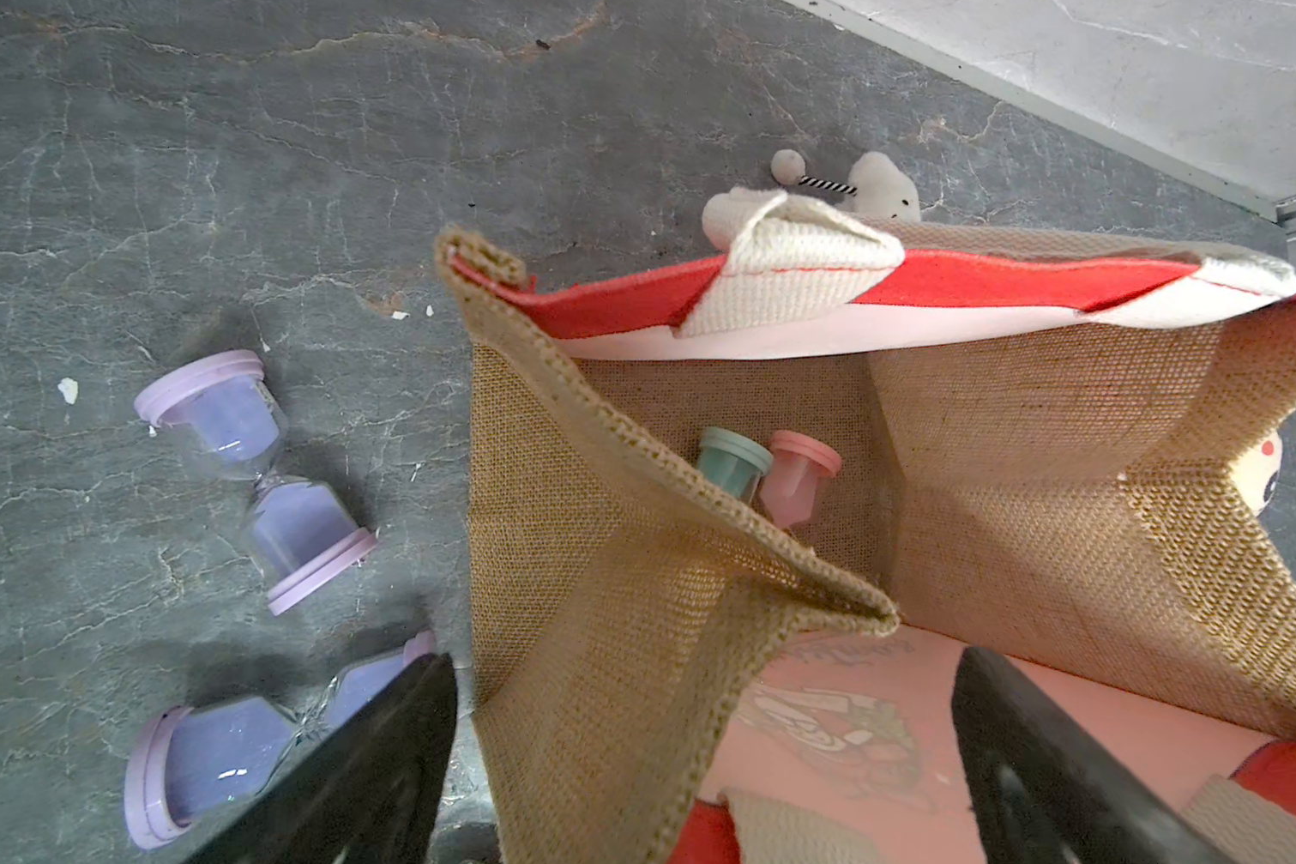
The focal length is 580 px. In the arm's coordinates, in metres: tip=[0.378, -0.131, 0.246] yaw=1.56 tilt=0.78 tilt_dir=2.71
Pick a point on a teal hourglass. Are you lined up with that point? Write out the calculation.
Teal hourglass: pixel (731, 462)
Going straight down, the gripper lands at: (543, 563)
Error right in the picture ≈ 0.098 m
Error up in the picture ≈ 0.050 m
Picture right, in the arm's axes = (cos(yaw), sin(yaw)) = (cos(1.56), sin(1.56)) = (0.011, 1.000)
Picture up, in the arm's axes = (-sin(yaw), cos(yaw)) = (-1.000, 0.011)
Move = error right × picture right + error up × picture up = 0.098 × (0.011, 1.000) + 0.050 × (-1.000, 0.011) = (-0.049, 0.099) m
New position = tip + move = (0.378, -0.131) + (-0.049, 0.099) = (0.329, -0.032) m
Length of the move = √((-0.049)² + 0.099²) = 0.110 m
Lined up (within 0.02 m)? 0.110 ≥ 0.02, so no
